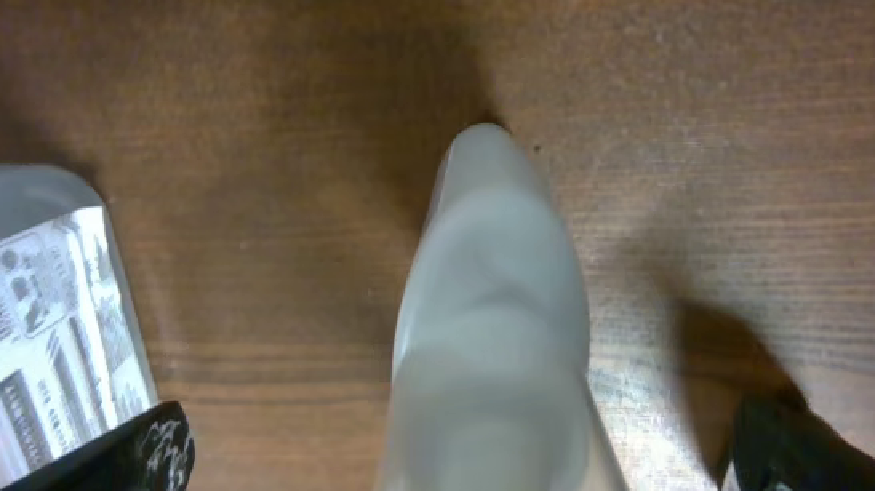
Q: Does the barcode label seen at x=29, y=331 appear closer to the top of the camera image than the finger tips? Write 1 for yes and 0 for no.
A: 1
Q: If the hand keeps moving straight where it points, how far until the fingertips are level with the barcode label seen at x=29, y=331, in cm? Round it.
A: 4
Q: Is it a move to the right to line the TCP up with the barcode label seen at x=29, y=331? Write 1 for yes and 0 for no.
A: 0
